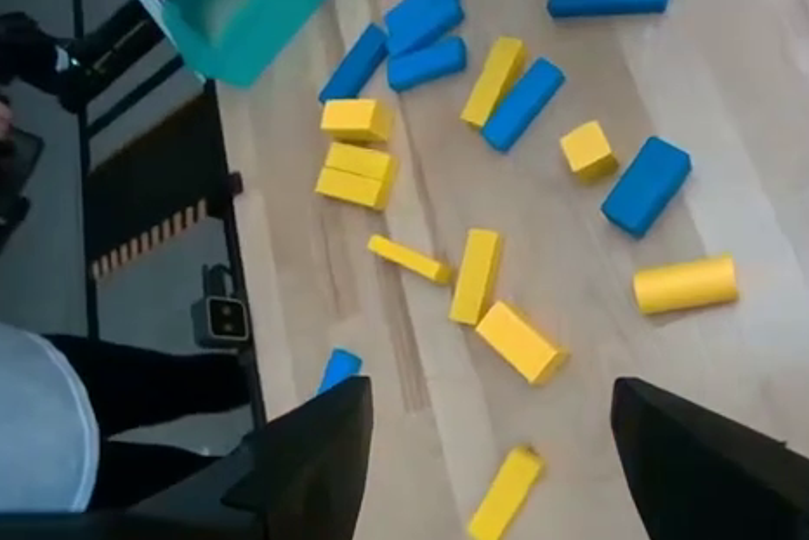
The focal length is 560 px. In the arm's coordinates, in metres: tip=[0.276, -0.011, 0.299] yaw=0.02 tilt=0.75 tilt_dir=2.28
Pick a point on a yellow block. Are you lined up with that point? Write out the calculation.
Yellow block: at (519, 471)
Where the gripper would land, going straight down: (699, 407)
Error right in the image ≈ -0.122 m
Error up in the image ≈ -0.046 m
Image right, in the arm's axes = (cos(yaw), sin(yaw)) = (cos(0.02), sin(0.02)) = (1.000, 0.020)
Image up, in the arm's axes = (-sin(yaw), cos(yaw)) = (-0.020, 1.000)
Move = error right × image right + error up × image up = -0.122 × (1.000, 0.020) + (-0.046) × (-0.020, 1.000) = (-0.121, -0.048) m
New position = tip + move = (0.276, -0.011) + (-0.121, -0.048) = (0.155, -0.059) m
Distance to move = √((-0.121)² + (-0.048)²) = 0.130 m
Lined up (within 0.02 m)? 0.130 ≥ 0.02, so no
